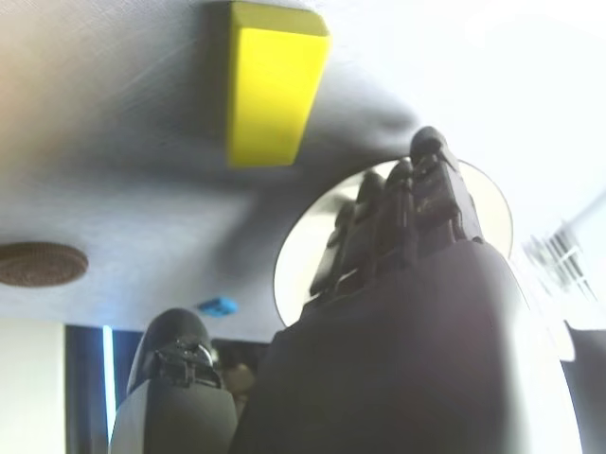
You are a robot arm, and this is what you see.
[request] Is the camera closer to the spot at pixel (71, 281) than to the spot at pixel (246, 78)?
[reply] No
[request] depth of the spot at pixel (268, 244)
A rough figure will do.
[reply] ~25 centimetres
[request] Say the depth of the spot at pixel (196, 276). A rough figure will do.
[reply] ~26 centimetres
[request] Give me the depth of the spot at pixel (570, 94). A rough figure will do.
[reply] ~20 centimetres
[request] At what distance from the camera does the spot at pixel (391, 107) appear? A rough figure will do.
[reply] ~16 centimetres
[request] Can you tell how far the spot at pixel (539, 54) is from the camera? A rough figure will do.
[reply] ~16 centimetres
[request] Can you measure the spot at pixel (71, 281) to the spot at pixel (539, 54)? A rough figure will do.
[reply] ~29 centimetres
